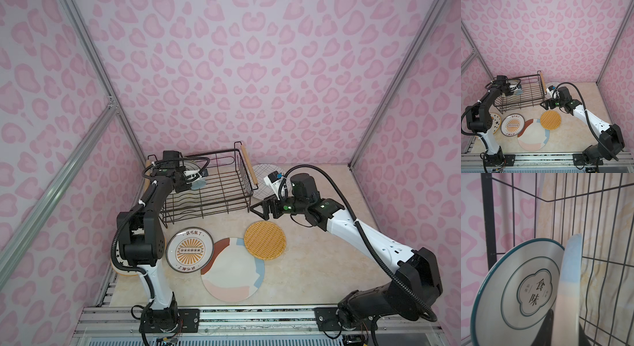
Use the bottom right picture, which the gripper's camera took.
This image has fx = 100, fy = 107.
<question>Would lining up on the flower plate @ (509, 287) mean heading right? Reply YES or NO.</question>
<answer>NO.</answer>
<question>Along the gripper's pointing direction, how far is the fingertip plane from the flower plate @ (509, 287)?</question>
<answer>~2.0 inches.</answer>
